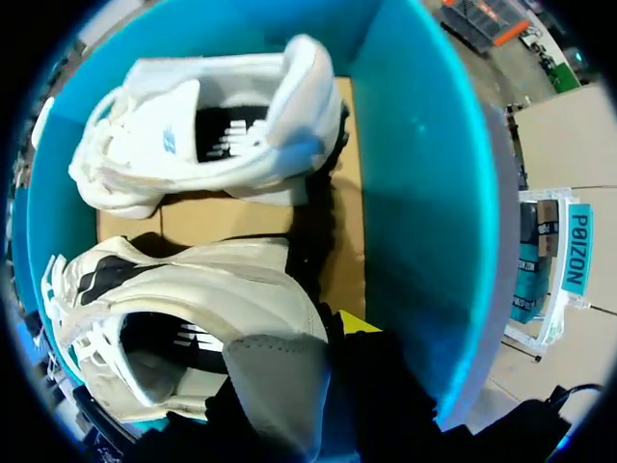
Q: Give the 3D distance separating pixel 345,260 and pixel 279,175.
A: Around 112 mm.
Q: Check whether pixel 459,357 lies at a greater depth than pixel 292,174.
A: No.
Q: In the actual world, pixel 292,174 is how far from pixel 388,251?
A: Around 86 mm.
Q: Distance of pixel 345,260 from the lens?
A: Around 188 mm.
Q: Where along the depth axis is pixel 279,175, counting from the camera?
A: Around 101 mm.
